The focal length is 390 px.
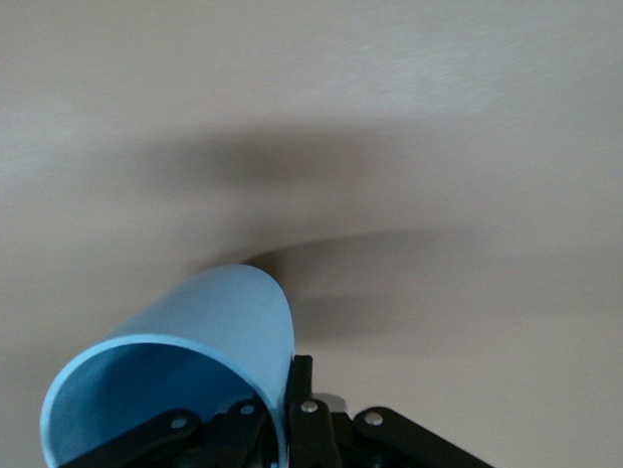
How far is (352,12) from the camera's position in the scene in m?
0.175

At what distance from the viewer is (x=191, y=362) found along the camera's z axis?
0.621 feet

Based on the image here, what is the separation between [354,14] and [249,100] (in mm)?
62

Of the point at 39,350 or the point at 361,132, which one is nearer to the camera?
the point at 361,132

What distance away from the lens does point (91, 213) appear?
0.213m

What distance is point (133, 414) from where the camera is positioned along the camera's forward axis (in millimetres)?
154

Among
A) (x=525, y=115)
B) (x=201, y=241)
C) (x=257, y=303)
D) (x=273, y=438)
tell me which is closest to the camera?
(x=273, y=438)

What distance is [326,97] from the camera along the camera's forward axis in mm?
186

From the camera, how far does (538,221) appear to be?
0.194 metres

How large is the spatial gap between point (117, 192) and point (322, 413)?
16.2cm

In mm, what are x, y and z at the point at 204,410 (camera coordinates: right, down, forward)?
(-48, 79, 174)

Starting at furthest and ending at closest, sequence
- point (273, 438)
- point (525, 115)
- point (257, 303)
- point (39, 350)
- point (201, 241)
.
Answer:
point (39, 350) > point (201, 241) > point (525, 115) > point (257, 303) > point (273, 438)

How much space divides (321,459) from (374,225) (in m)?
0.131

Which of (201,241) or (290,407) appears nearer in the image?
(290,407)

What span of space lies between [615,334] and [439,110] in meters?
0.155

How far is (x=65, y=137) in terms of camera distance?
20.2cm

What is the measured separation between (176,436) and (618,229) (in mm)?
217

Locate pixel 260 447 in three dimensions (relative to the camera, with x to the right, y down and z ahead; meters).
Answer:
(-0.014, 0.059, 0.106)

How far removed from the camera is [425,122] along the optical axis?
185 mm

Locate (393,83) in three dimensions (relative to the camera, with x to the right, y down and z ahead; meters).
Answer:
(0.038, -0.071, 0.182)

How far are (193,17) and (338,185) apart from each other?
10.4cm

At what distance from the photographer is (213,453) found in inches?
3.55

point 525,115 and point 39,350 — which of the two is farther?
point 39,350
